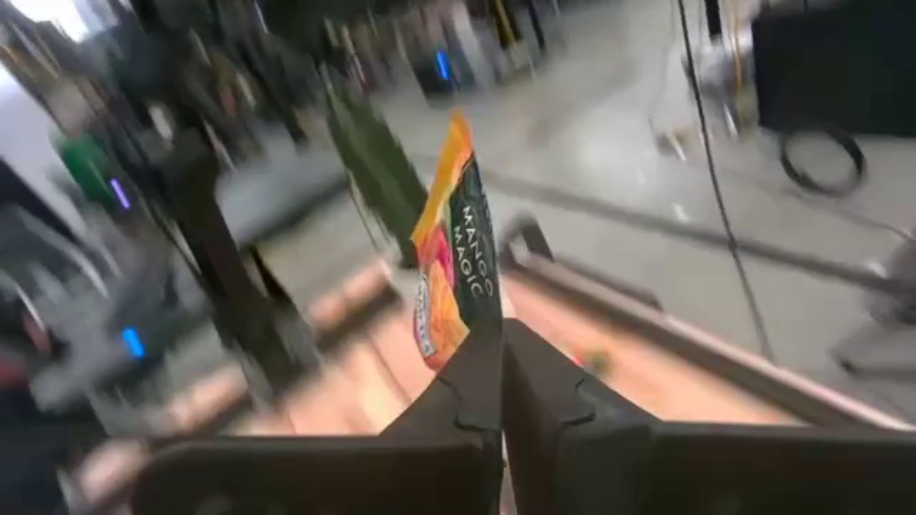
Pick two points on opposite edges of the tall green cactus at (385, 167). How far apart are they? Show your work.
True size: about 6.3 cm
Endpoints: (357, 184), (405, 157)
Size in the image = sqrt((405 - 357)^2 + (184 - 157)^2) = 55 px
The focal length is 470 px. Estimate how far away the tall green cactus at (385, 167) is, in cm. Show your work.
Distance from the camera = focal length * true size / size in the image = 470 * 6.3 / 55 = 53.8 cm
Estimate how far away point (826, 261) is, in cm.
149.5
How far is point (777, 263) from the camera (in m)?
1.57
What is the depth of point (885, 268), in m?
1.39
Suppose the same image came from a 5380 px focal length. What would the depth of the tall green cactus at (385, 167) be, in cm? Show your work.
Distance from the camera = focal length * true size / size in the image = 5380 * 6.3 / 55 = 616.3 cm
